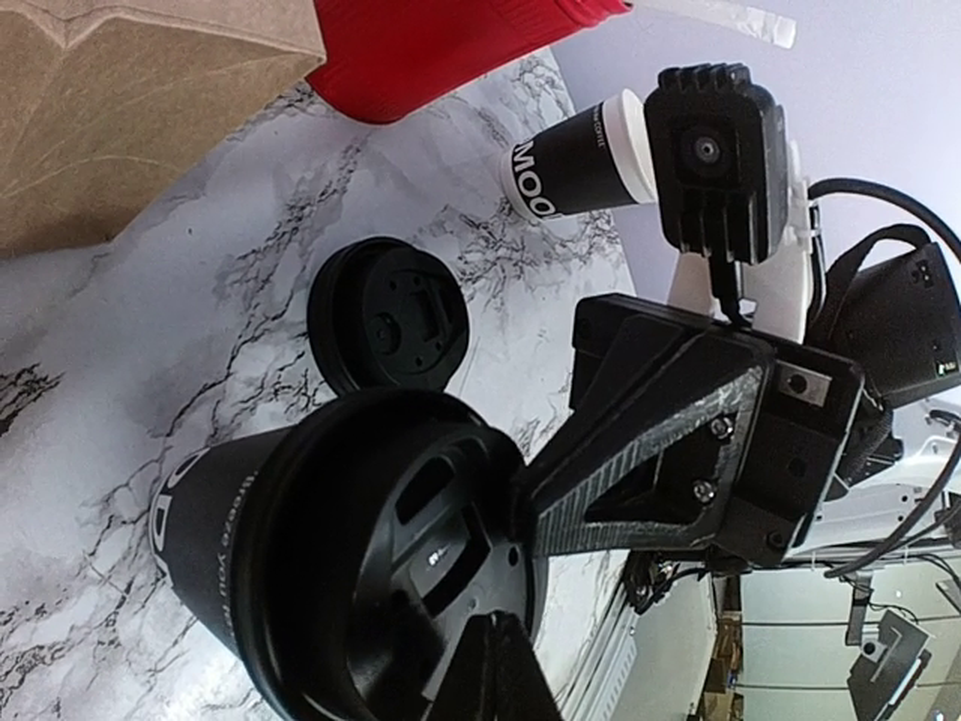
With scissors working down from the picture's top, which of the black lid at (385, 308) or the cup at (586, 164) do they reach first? The cup.
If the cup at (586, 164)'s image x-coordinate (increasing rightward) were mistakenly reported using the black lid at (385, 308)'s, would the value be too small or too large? Too small.
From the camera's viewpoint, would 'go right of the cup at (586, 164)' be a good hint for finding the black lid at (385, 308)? No.
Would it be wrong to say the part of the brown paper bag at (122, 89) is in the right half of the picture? Yes.
